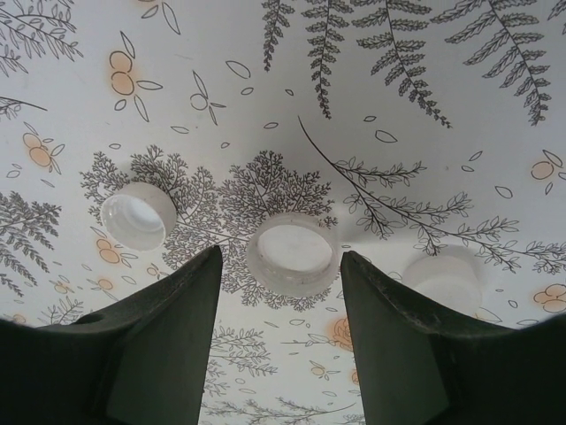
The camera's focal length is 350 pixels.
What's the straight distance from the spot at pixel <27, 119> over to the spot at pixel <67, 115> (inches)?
0.8 in

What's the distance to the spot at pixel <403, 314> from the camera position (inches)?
3.1 in

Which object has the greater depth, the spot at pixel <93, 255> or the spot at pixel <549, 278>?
the spot at pixel <93, 255>

